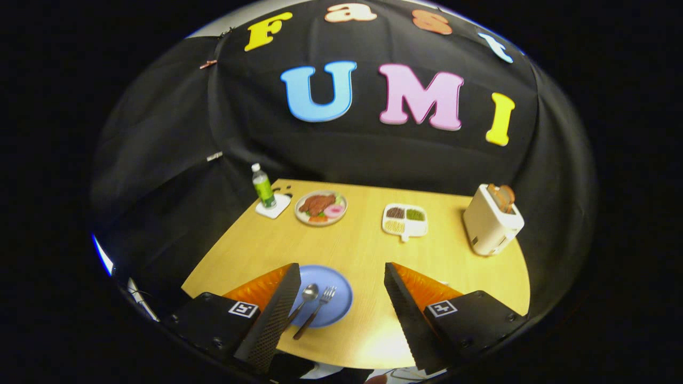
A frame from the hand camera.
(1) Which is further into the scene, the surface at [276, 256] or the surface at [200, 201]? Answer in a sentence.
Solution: Between the surface at [276, 256] and the surface at [200, 201], the greater distance from the camera belongs to the surface at [200, 201].
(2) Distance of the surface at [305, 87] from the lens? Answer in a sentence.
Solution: Relative to the camera, the surface at [305, 87] sits at a depth of 23.7 inches.
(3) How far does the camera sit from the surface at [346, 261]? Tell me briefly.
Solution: The scene depth at the surface at [346, 261] is 18.8 inches.
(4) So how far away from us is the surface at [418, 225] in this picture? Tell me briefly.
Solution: The scene depth at the surface at [418, 225] is 22.4 inches.
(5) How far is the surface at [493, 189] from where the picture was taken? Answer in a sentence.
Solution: From the look of it, the surface at [493, 189] is 16.5 inches from the camera.
